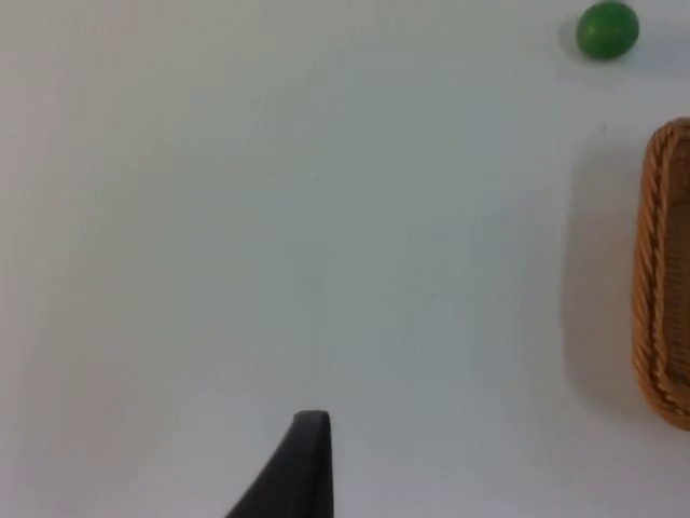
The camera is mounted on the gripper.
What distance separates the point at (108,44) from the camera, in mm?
511 millimeters
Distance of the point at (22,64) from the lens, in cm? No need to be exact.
50 centimeters
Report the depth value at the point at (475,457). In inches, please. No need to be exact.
16 inches
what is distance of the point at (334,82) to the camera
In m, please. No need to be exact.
0.51 meters
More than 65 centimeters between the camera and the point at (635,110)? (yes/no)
no
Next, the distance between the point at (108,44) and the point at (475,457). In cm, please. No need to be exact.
40 centimeters
